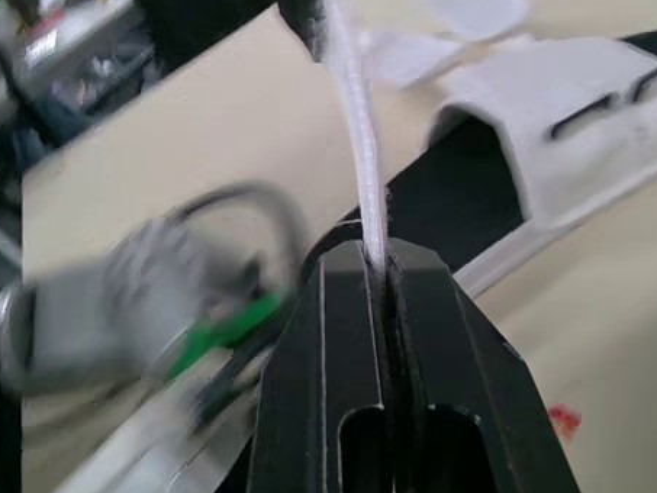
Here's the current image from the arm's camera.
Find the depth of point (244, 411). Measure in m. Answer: 0.143 m
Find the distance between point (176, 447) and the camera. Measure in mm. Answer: 137 mm
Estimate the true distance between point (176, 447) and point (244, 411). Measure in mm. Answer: 18 mm
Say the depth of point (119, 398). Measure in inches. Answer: 13.1 in
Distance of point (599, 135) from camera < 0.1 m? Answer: no
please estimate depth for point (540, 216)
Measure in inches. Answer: 9.8 in
